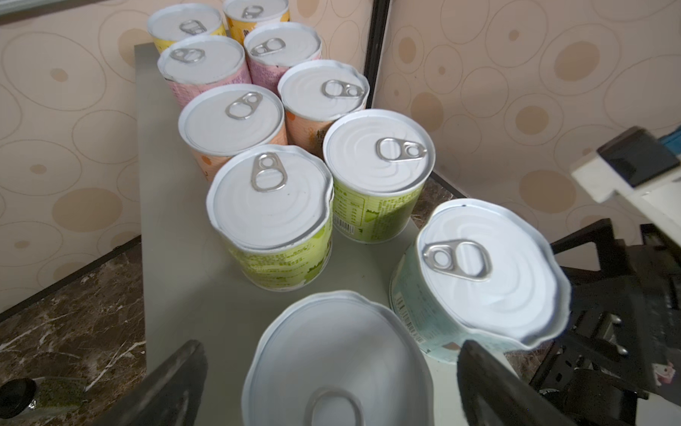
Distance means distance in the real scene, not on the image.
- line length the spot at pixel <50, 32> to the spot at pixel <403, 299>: 0.536 meters
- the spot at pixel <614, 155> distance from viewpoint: 0.183 meters
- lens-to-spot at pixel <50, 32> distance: 0.325 meters
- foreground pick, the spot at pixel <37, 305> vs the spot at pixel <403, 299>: the spot at pixel <403, 299>
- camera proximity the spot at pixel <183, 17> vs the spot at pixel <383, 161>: the spot at pixel <383, 161>
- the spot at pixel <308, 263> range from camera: 0.161 meters
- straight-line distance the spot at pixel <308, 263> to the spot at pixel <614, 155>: 0.222 meters
